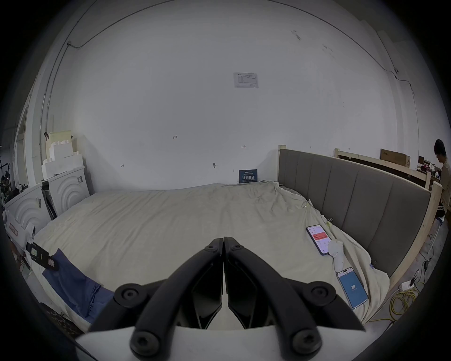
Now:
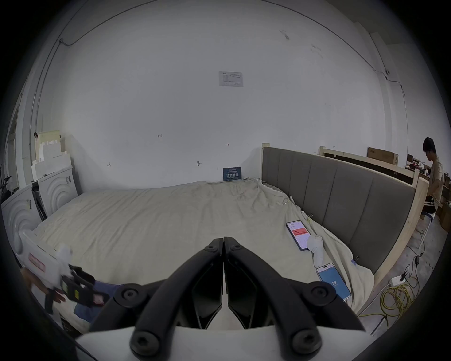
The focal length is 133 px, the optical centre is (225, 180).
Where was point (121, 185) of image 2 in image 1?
[135, 186]
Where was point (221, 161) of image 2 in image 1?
[237, 163]
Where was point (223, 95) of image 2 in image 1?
[239, 96]
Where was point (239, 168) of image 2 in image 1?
[256, 171]
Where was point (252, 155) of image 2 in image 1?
[268, 157]
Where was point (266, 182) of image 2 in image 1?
[283, 184]
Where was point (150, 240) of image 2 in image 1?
[168, 244]
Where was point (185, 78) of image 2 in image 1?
[199, 79]
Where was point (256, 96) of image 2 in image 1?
[271, 97]
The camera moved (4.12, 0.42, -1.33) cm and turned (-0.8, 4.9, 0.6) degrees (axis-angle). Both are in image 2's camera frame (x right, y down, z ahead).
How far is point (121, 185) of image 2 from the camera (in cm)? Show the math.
Match in image 1: (135, 186)
Lens distortion: too large to triangulate
Estimated depth ≈ 112.6 cm
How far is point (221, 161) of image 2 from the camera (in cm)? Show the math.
Match in image 1: (237, 163)
Lens distortion: small
Corrected for the turn = (237, 163) rotated by (0.8, -4.9, -0.6) degrees = (225, 161)
Disparity in x = 225 − 221 = 4 px, too small to triangulate
Estimated depth ≈ 122.0 cm
